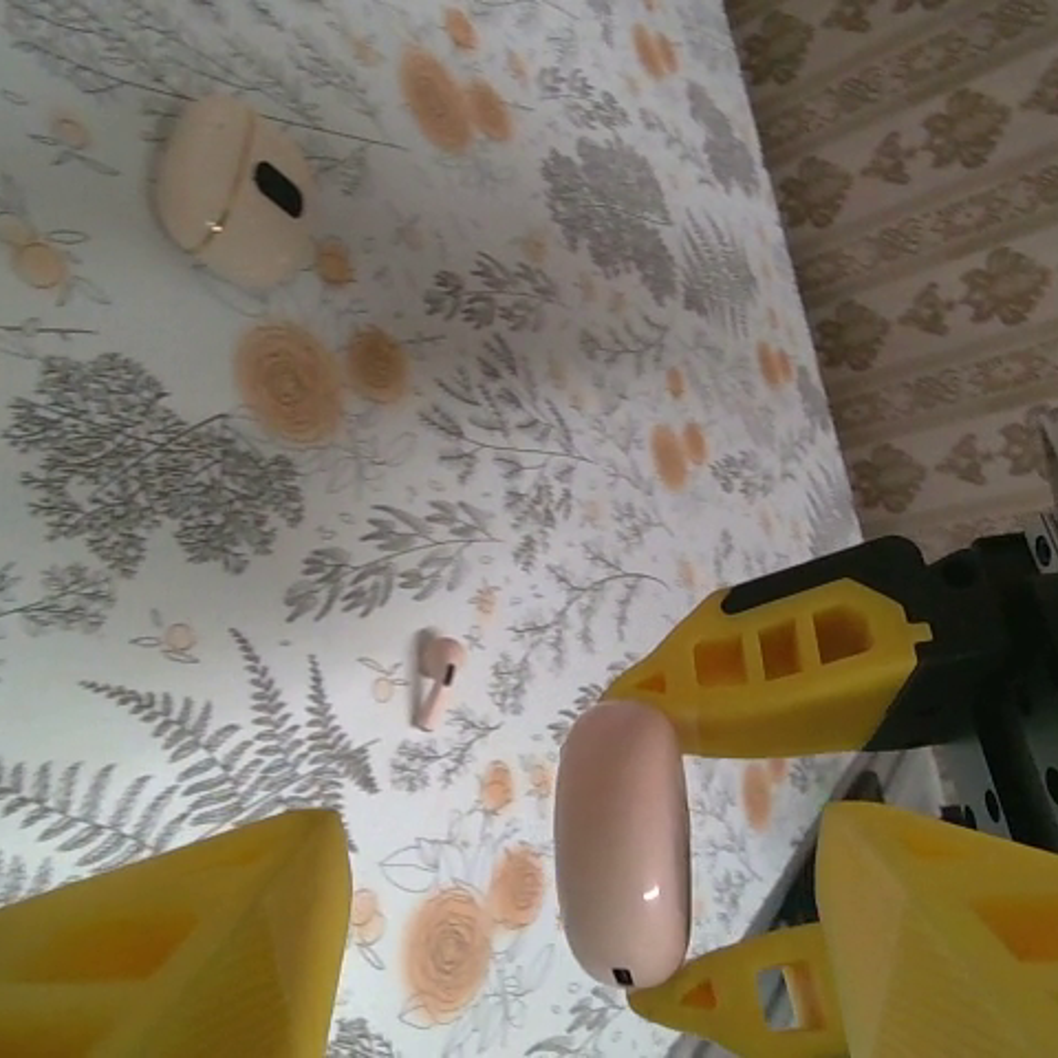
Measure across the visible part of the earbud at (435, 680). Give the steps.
Real size ≈ 3.1 cm
Endpoints: (420, 725), (449, 639)
Apparent size = √((449 − 420)² + (725 − 639)²) = 91 px
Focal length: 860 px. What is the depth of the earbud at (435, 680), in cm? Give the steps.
Distance from the camera = focal length × real size ÷ apparent size = 860 × 3.1 ÷ 91 = 29.3 cm
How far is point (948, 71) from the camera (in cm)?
74.2
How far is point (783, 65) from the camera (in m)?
0.813
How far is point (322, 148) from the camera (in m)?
0.312
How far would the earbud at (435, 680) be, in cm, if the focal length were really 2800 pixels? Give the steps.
Distance from the camera = focal length × real size ÷ apparent size = 2800 × 3.1 ÷ 91 = 95.4 cm
